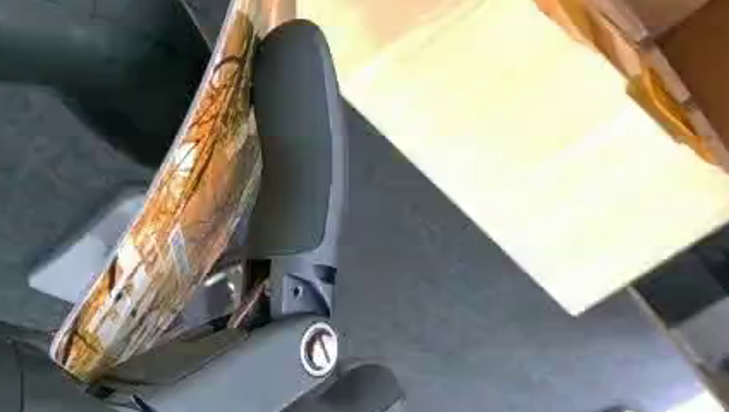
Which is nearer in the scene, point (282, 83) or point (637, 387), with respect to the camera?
point (282, 83)

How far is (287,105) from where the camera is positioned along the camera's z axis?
12.5 centimetres

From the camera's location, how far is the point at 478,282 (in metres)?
2.105

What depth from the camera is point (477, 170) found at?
0.423 metres

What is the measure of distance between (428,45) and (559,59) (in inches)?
3.06

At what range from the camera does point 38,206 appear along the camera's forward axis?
1275 mm

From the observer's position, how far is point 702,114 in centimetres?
25.5

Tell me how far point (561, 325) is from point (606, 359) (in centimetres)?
47.5

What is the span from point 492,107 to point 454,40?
0.057 meters

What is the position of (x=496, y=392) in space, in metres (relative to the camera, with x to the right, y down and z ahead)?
(0.449, 0.659, 2.744)

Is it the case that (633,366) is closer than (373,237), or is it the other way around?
(373,237)

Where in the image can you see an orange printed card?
[191,191]

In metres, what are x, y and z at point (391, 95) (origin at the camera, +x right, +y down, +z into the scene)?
(0.011, -0.052, 0.352)

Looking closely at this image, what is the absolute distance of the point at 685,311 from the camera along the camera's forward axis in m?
2.568

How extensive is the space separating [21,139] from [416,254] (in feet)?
3.343

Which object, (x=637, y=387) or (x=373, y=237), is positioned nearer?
(x=373, y=237)

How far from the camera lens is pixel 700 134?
0.240 m

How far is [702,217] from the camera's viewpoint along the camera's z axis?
570mm
